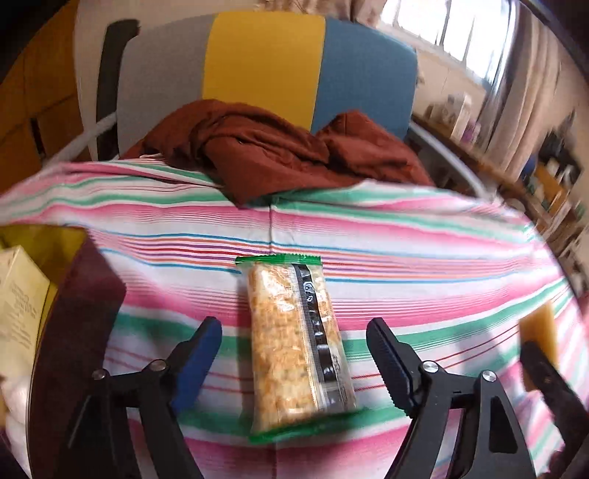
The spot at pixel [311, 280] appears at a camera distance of 4.9 inches.
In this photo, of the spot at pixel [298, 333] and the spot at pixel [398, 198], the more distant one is the spot at pixel [398, 198].
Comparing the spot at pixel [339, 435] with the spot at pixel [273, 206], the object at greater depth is the spot at pixel [273, 206].
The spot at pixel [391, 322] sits 5.7 inches from the camera.
